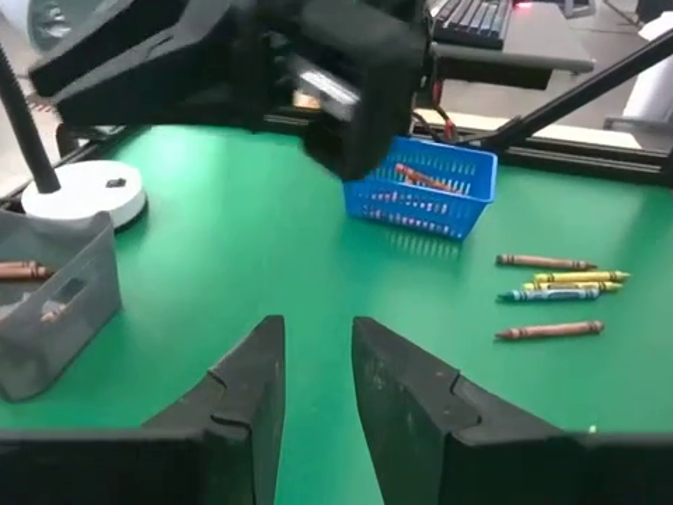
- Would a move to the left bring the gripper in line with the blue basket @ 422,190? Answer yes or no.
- no
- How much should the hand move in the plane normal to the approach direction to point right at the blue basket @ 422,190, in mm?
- right by 128 mm, then down by 34 mm
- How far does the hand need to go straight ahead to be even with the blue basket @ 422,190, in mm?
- 340 mm
